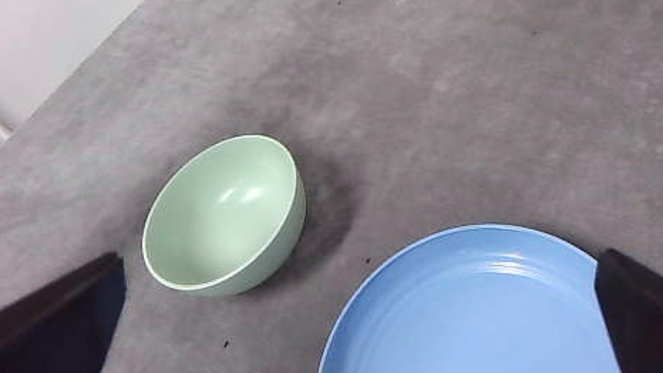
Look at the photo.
teleop check: sideways distance from claw to the blue plate at (467,353)?
right 6.5 centimeters
vertical gripper-frame offset to the blue plate at (467,353)?
down 20.6 centimeters
how much further does the gripper need to advance to be level with the blue plate at (467,353)
21.1 centimeters
